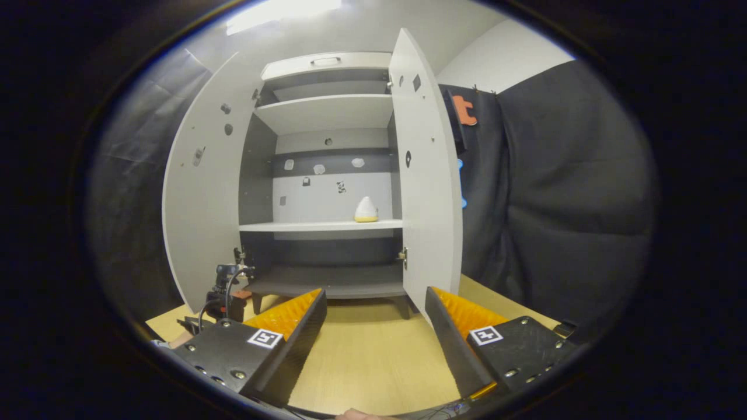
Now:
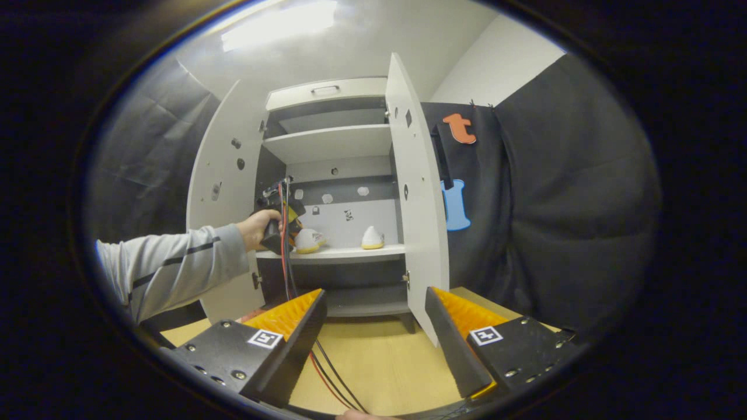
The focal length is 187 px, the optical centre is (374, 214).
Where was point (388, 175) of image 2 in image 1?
[386, 147]
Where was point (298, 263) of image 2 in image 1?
[285, 238]
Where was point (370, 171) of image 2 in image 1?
[366, 143]
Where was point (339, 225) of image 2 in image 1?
[330, 197]
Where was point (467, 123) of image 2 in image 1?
[468, 106]
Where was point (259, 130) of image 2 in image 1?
[252, 98]
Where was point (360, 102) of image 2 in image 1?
[362, 73]
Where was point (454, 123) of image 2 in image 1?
[456, 104]
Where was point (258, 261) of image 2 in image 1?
[241, 235]
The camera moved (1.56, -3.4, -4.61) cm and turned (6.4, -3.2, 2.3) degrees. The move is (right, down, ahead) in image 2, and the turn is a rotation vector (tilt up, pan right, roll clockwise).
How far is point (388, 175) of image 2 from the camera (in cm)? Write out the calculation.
In image 1: (386, 147)
Lens distortion: too large to triangulate
Depth by eye ≈ 82.1 cm
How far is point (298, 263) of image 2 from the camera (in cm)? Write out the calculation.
In image 1: (285, 238)
Lens distortion: too large to triangulate
Depth by eye ≈ 75.0 cm
